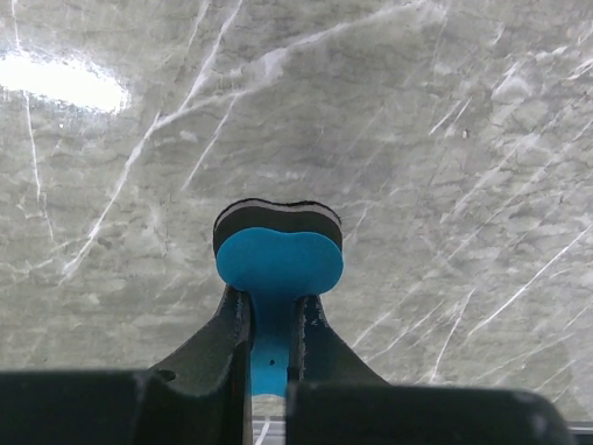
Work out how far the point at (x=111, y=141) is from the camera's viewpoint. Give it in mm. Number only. 229
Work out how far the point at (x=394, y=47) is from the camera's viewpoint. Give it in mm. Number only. 234
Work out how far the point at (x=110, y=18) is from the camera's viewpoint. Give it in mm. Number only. 203
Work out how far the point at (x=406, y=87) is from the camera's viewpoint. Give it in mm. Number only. 246
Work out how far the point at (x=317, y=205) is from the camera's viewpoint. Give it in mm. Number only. 133
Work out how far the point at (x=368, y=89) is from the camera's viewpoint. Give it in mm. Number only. 242
